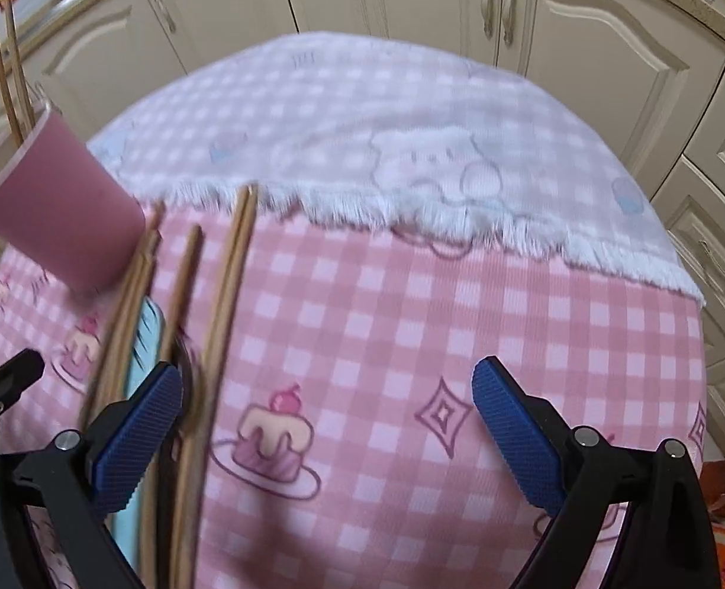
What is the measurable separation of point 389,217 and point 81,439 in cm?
16.7

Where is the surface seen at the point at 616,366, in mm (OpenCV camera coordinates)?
(127, 39, 148)

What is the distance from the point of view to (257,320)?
18.1cm

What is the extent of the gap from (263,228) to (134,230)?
93mm

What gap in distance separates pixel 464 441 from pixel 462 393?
0.022m

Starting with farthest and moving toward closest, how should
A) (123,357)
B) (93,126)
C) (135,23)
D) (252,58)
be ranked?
(93,126) → (135,23) → (252,58) → (123,357)

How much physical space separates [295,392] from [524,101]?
9.46 inches

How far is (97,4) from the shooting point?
54.2cm

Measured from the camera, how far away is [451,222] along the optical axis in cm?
18.2

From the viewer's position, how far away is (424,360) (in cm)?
16.4

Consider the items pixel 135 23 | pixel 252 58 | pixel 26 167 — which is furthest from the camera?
pixel 135 23

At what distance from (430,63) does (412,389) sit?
0.792 ft

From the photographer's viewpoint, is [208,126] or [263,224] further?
[208,126]

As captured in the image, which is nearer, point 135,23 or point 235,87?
point 235,87

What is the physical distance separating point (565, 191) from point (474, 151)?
0.062 meters

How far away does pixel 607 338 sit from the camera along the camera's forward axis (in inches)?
6.06

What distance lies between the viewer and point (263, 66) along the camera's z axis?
272 mm

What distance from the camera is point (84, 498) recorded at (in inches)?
1.83

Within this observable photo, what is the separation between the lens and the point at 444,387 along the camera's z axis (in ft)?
0.518

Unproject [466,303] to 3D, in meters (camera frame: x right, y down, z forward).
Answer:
(0.050, 0.005, 0.172)

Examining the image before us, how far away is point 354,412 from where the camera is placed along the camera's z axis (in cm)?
15.8

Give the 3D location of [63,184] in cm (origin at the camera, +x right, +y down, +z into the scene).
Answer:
(-16.0, -5.6, 14.1)
